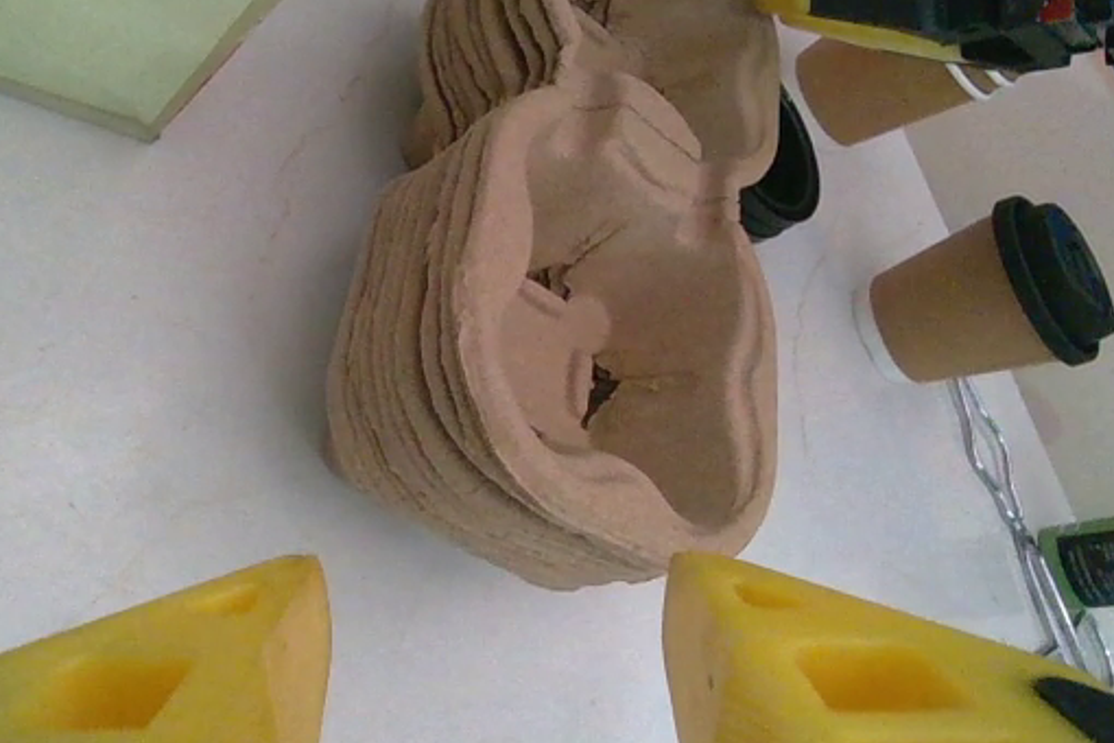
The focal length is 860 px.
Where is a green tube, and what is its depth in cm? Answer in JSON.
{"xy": [1108, 562], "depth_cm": 49.3}
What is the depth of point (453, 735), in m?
0.227
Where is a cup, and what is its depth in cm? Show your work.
Location: (1008, 296)
Opposite edges: (946, 239), (1015, 366)
Span in pixels = sqrt((1015 - 946)^2 + (366 - 239)^2) = 145 px
True span ≈ 7.1 cm
Depth = focal length * true span / span in pixels = 860 * 7.1 / 145 = 42.1 cm
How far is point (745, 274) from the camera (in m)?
0.233
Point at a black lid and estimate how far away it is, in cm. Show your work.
Location: (1056, 274)
Opposite edges: (1016, 197), (1096, 357)
Span in pixels = sqrt((1096 - 1016)^2 + (357 - 197)^2) = 179 px
True span ≈ 8.7 cm
Depth = focal length * true span / span in pixels = 860 * 8.7 / 179 = 41.8 cm
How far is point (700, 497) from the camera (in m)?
0.211
